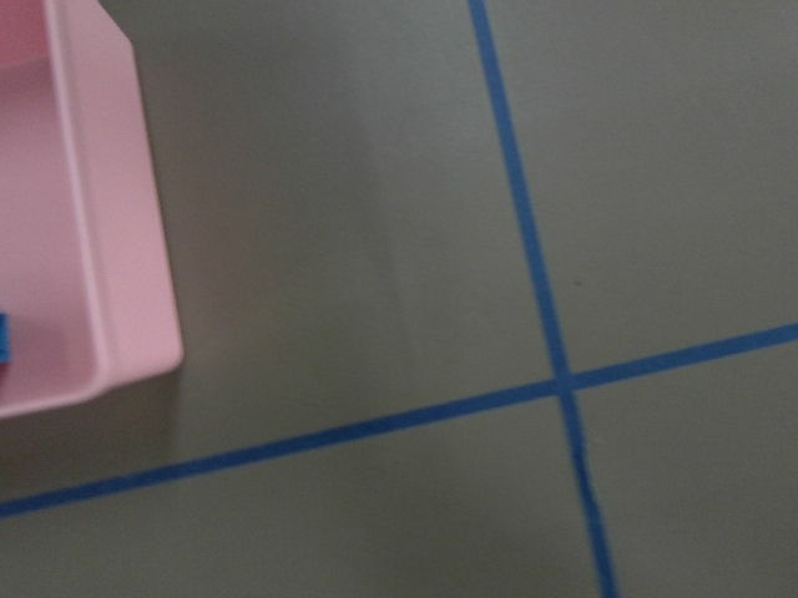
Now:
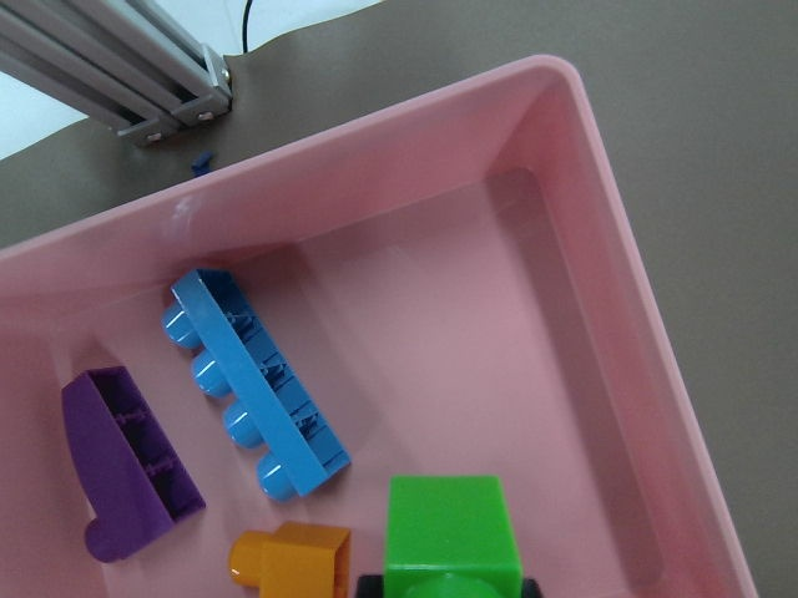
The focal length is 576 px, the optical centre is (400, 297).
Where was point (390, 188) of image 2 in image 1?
out of view
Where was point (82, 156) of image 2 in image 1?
out of view
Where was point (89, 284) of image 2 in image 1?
out of view
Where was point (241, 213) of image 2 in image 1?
out of view
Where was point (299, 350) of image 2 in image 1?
out of view
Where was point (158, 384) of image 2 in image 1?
out of view
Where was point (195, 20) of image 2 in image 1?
out of view
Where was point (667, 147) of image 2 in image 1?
[223, 32]
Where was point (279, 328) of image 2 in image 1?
out of view
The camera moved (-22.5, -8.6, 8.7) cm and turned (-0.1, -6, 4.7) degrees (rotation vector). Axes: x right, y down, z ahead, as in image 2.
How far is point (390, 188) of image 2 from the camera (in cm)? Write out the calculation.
Match in image 1: out of view, so can't triangulate
Depth by eye ≈ 28.6 cm
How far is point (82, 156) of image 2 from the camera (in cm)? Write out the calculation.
Match in image 1: out of view, so can't triangulate
Depth by eye ≈ 35.1 cm
